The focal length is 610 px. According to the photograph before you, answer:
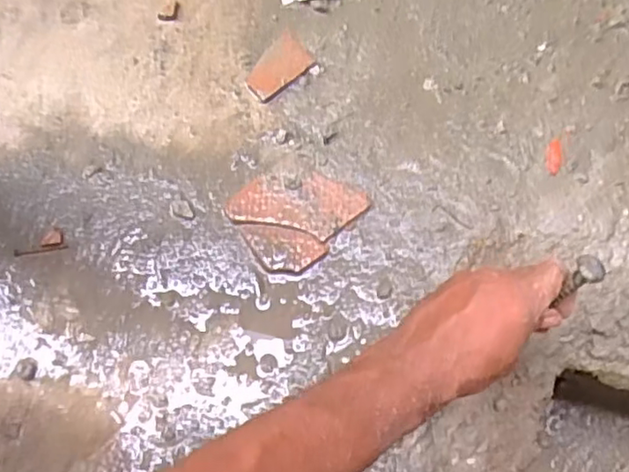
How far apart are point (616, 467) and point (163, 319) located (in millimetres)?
545

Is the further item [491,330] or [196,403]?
[196,403]

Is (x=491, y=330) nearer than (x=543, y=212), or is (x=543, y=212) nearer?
(x=491, y=330)

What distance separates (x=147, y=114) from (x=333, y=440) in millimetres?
416

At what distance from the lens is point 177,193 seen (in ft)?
1.945

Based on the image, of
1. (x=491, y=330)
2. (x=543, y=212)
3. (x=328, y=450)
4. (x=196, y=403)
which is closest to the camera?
(x=328, y=450)

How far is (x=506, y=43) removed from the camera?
63.7 centimetres

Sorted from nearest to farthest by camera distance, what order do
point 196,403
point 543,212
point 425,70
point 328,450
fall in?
point 328,450
point 196,403
point 543,212
point 425,70

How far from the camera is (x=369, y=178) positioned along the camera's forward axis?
1.939 ft

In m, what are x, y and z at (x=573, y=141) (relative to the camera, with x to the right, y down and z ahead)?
(0.251, -0.092, 0.596)

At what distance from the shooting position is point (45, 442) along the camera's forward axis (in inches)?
20.30

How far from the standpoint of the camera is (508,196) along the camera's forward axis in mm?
580

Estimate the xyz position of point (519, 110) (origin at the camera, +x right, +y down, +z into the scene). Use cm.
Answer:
(20.4, -12.5, 61.1)

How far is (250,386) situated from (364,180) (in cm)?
21.8

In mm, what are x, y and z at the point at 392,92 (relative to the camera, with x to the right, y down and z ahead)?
(79, -147, 625)

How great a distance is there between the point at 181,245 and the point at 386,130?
0.228 meters

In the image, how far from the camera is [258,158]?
1.972ft

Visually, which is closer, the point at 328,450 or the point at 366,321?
the point at 328,450

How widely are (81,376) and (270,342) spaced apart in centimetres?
16.7

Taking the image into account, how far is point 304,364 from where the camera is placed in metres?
0.532

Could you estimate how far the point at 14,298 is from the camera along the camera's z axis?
0.559m

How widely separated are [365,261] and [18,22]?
0.464m

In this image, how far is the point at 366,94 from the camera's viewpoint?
625mm
